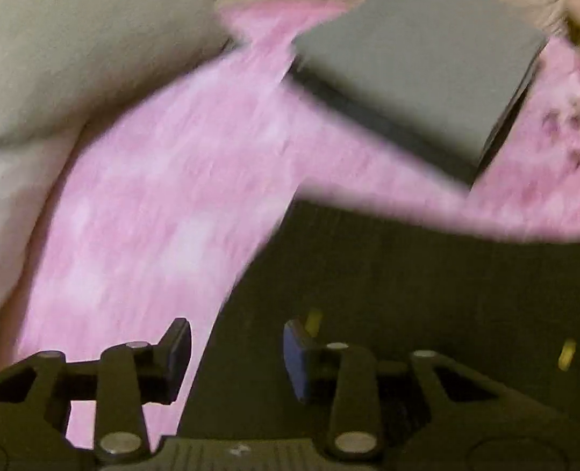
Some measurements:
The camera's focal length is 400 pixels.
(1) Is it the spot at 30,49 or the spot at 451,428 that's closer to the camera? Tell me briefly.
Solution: the spot at 451,428
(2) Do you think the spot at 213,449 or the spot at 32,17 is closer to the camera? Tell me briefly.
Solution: Looks like the spot at 213,449.
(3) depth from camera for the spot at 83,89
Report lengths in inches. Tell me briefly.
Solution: Roughly 18.3 in.
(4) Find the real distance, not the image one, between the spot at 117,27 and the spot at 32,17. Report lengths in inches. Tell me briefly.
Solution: I get 5.2 in.
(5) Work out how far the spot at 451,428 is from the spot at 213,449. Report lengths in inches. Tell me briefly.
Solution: approx 1.7 in
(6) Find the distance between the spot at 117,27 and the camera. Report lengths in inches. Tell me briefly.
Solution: 18.7 in.
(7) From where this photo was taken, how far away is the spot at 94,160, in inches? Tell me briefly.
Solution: I'd estimate 19.7 in.
